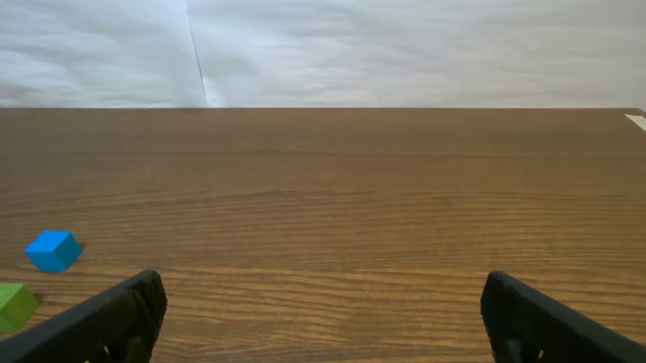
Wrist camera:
how much further forward from the gripper tips to the small blue cube at (55,250)
(Unit: mm)

About 154 mm, forward only.

What distance is the small green plastic-looking cube at (18,301) from the robot's fingertips in mm?

Around 288 mm, I'd say.

Where does the small blue cube at (55,250) sit laterally compared with the fingertips in mm?

That's 243 mm to the left.

